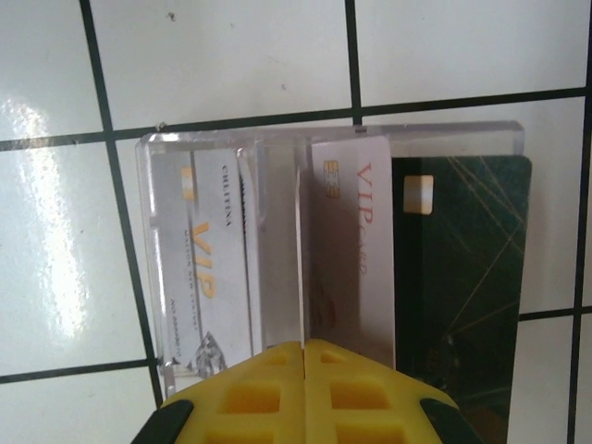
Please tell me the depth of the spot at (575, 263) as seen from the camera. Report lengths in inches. 6.6 inches
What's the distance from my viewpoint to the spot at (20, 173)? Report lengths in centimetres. 14.6 centimetres
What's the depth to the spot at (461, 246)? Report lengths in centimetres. 10.1 centimetres
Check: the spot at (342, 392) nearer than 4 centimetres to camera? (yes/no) no
